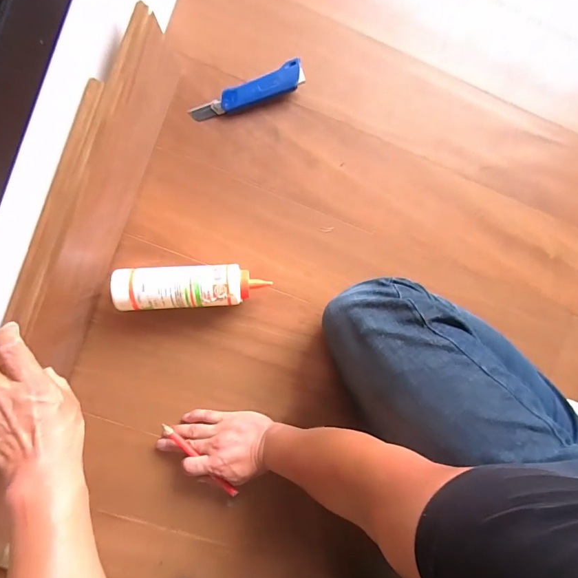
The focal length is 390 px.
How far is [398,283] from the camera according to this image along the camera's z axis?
506 millimetres

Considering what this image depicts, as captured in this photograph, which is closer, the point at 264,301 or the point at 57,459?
the point at 57,459

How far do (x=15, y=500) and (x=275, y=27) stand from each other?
0.666 meters

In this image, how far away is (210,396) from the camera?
23.73 inches

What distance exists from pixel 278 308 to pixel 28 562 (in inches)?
15.54

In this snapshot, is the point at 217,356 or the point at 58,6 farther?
the point at 217,356

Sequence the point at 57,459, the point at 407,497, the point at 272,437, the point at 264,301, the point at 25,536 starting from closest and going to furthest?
the point at 407,497, the point at 25,536, the point at 57,459, the point at 272,437, the point at 264,301

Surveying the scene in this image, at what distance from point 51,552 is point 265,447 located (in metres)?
0.273

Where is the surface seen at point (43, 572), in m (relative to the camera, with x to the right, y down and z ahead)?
(-0.208, 0.240, 0.328)

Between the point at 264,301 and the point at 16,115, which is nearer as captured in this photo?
the point at 16,115

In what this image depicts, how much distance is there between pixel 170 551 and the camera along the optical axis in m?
0.605

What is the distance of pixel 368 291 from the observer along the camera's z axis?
1.657 feet

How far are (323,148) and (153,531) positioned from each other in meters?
0.648

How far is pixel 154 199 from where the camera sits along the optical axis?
0.577 metres

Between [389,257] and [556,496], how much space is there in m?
0.451

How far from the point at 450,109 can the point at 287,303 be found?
0.400 meters

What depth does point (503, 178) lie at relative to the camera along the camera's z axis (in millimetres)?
639

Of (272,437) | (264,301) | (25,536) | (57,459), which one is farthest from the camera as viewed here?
(264,301)

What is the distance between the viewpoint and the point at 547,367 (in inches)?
25.05

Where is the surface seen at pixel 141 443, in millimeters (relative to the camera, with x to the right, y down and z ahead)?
(-223, 234, 587)

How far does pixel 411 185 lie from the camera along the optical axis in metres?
0.607

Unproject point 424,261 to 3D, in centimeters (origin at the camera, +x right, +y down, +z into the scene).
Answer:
(21.9, -4.5, 61.9)

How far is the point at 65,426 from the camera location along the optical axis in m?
0.399
